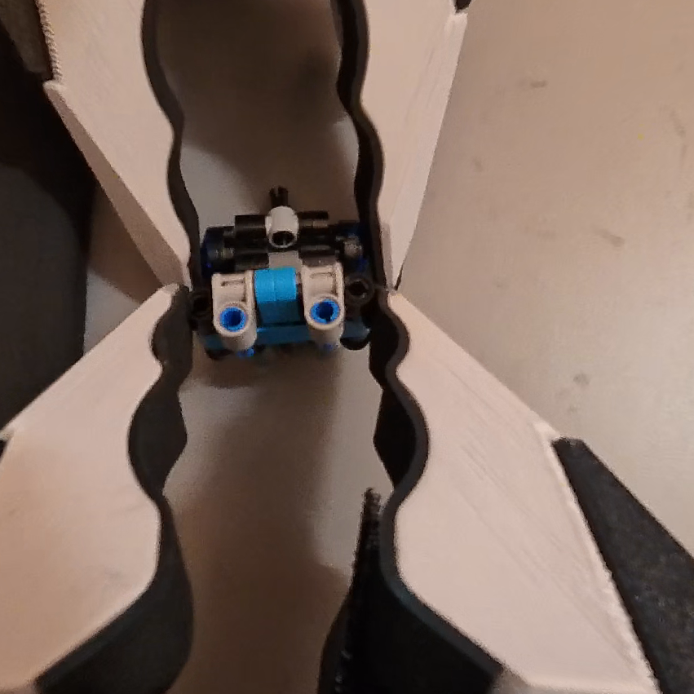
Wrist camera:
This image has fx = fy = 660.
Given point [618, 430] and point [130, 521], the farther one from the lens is point [618, 430].
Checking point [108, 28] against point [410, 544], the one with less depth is point [410, 544].
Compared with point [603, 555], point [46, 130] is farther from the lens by 3.4 inches.
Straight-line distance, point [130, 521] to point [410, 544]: 1.3 inches.
